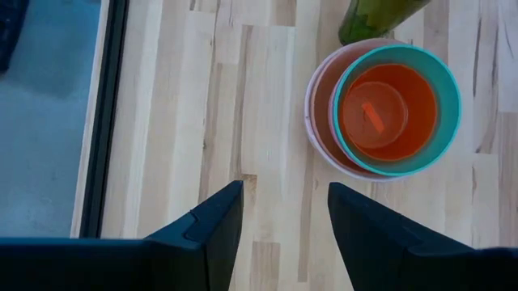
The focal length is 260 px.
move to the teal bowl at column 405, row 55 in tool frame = right by 16.1 cm, then up by 5.4 cm, then forward by 23.3 cm
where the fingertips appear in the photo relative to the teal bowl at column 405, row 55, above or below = below
